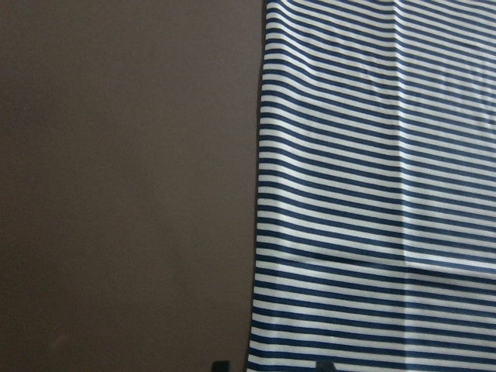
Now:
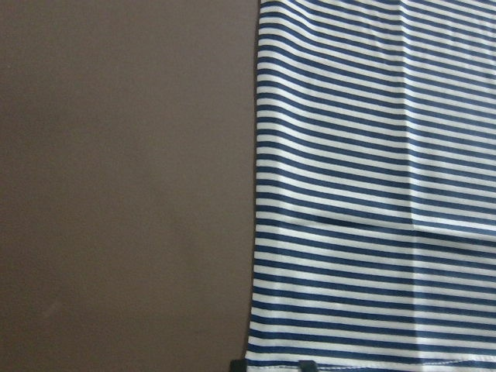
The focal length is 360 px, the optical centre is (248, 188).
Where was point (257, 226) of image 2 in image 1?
[257, 262]
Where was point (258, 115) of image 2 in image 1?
[260, 156]
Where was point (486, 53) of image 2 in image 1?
[476, 97]
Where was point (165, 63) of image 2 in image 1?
[174, 106]
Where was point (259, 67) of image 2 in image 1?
[262, 110]
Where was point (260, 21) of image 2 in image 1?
[264, 67]
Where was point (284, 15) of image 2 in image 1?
[287, 62]
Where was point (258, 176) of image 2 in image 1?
[259, 214]
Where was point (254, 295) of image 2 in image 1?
[253, 329]
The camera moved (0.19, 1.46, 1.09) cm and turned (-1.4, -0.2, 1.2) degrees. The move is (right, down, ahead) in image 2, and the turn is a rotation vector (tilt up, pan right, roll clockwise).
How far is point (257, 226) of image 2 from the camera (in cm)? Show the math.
Same point in image 1: (257, 262)
Lens distortion: small
With the camera's turn undone = (257, 262) rotated by (1.4, 0.2, -1.2) degrees = (260, 253)
Parallax in y = 253 − 226 = 27 px
Pixels from centre = 253 − 188 = 65 px
Depth = (focal length × move down − pixels from centre × move ahead) / parallax = (360 × 1.46 − 65 × 1.09) / 27 = (525.6 − 70.85) / 27 = 454.75 / 27 = 16.8 cm
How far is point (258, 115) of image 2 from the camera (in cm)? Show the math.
Same point in image 1: (260, 156)
Lens distortion: small
With the camera's turn undone = (260, 156) rotated by (1.4, 0.2, -1.2) degrees = (261, 147)
Parallax in y = 147 − 115 = 32 px
Pixels from centre = 147 − 188 = -41 px
Depth = (focal length × move down − pixels from centre × move ahead) / parallax = (360 × 1.46 − (-41) × 1.09) / 32 = (525.6 − (-44.69)) / 32 = 570.29 / 32 = 17.8 cm
